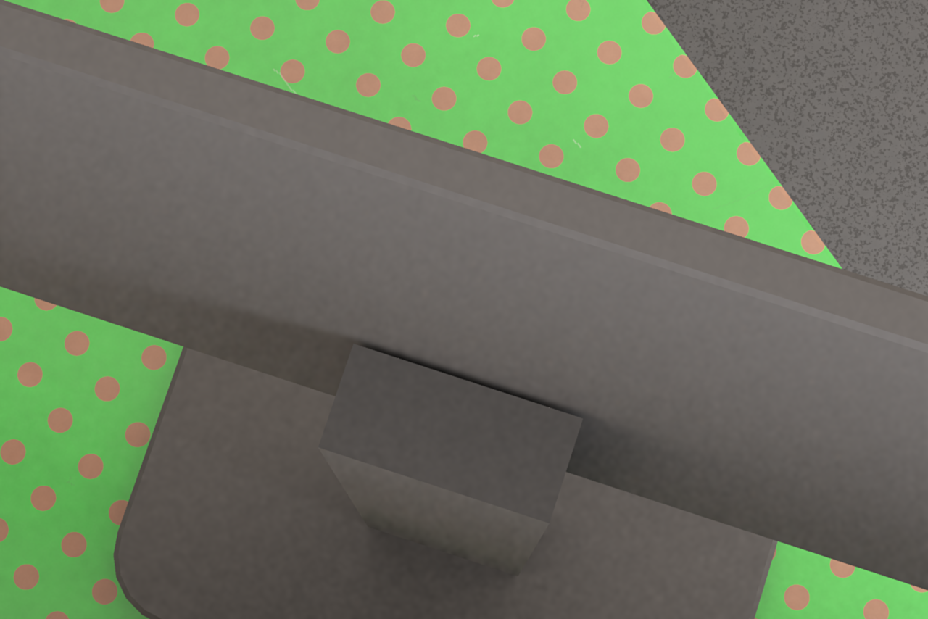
What's the straight distance from the surface at column 402, row 25 over to the surface at column 654, row 206?
[a] 0.08 m
[b] 0.05 m
[c] 0.17 m
[d] 0.11 m
d

What's the distance from my viewpoint to the surface at column 468, row 180?
[a] 0.62 m
[b] 0.32 m
b

Tell me the distance from the viewpoint to the surface at column 654, row 206.
[a] 0.49 m
[b] 0.79 m
b

Estimate how far from the lens the surface at column 402, row 25 is.
[a] 0.57 m
[b] 1.13 m
[c] 0.80 m
[d] 0.40 m
c

I'm wondering how far the surface at column 464, row 143 is from the surface at column 468, row 180.
[a] 0.34 m
[b] 0.48 m
b

Which is the more distant of the surface at column 260, row 603 and the surface at column 831, row 510?
[a] the surface at column 260, row 603
[b] the surface at column 831, row 510
a

Quick one: depth of the surface at column 252, row 99?
[a] 0.32 m
[b] 0.09 m
[c] 0.14 m
[d] 0.21 m
a

distance camera the surface at column 464, row 143
[a] 3.18 m
[b] 0.79 m
[c] 1.59 m
b

